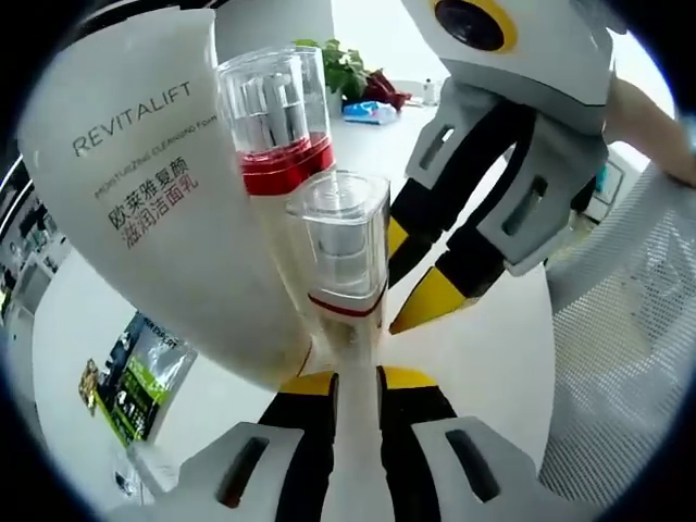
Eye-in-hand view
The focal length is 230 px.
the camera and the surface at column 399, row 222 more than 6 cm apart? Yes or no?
yes
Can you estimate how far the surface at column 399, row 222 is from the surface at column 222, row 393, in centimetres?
about 16.6 cm
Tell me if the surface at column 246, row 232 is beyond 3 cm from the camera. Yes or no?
yes
